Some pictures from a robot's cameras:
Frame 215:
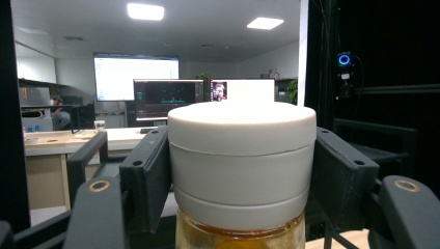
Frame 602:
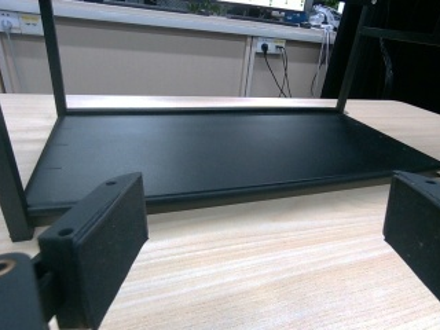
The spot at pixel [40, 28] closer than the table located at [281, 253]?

Nope.

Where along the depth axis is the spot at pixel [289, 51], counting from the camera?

Roughly 1.6 m.

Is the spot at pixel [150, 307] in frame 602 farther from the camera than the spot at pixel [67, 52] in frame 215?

Nope.

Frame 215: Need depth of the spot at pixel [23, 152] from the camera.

Roughly 1.2 m.

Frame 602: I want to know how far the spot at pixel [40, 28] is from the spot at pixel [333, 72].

Roughly 1.2 m.

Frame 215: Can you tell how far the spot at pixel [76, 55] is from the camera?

Roughly 5.2 m.

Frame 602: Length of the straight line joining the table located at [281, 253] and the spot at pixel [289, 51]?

Roughly 1.5 m.

